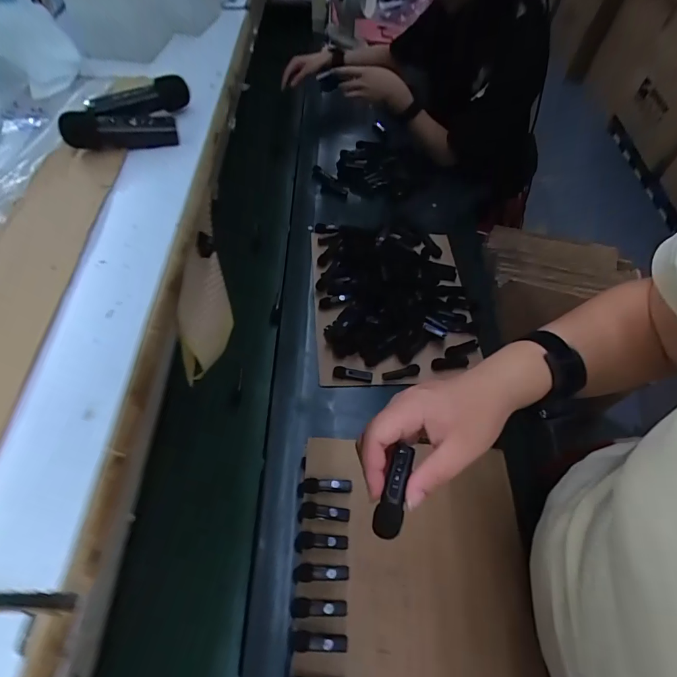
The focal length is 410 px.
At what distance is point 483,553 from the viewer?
50.7cm

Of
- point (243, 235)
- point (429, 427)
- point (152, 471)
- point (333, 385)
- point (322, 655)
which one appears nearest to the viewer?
point (429, 427)

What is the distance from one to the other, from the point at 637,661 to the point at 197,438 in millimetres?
491

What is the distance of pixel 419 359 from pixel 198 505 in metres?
0.40

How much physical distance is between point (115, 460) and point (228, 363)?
0.49 meters

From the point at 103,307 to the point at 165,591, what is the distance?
0.44 meters

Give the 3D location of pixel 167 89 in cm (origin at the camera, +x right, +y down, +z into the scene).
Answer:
(-11.2, -16.3, 26.6)

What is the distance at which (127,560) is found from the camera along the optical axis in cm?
47.9

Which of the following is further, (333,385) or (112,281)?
(333,385)

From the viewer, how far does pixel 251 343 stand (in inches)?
27.09

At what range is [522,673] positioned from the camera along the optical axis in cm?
45.0

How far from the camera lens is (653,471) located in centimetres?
25.1

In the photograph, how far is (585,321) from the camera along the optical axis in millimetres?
351

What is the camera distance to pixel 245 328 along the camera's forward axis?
27.06 inches

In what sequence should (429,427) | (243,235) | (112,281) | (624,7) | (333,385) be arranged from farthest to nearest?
(624,7), (243,235), (333,385), (429,427), (112,281)

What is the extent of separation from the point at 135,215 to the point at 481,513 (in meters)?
0.51

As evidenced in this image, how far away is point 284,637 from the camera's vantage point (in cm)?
50.5

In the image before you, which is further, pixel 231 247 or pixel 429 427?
pixel 231 247

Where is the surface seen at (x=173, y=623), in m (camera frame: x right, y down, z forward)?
(-0.194, 0.335, 0.476)

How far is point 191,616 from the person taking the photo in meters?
0.48

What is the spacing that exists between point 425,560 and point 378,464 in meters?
0.31

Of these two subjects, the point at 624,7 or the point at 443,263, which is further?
the point at 624,7

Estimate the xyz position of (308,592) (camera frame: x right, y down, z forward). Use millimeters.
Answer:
(-36, 305, 487)
